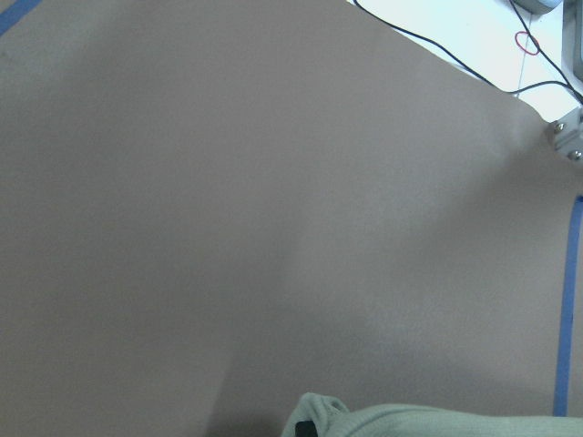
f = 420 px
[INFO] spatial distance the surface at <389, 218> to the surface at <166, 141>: 14.5 cm
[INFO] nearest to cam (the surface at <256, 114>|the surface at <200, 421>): the surface at <200, 421>
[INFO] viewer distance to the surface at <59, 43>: 24.6 cm
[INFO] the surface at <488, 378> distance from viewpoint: 25.0 cm
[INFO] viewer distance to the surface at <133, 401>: 19.0 cm
